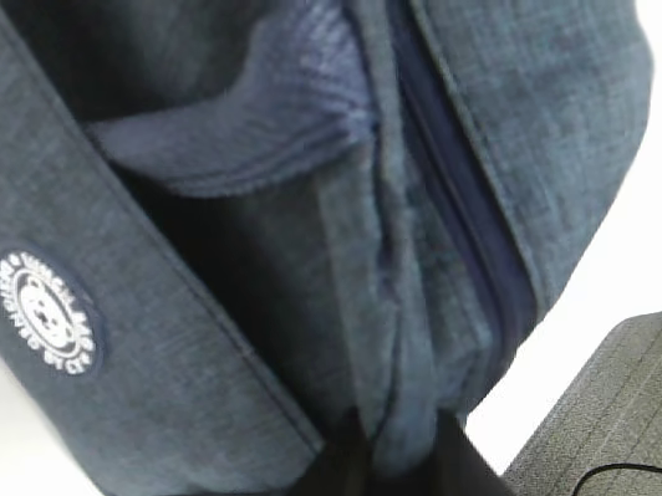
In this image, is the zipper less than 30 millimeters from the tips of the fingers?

no

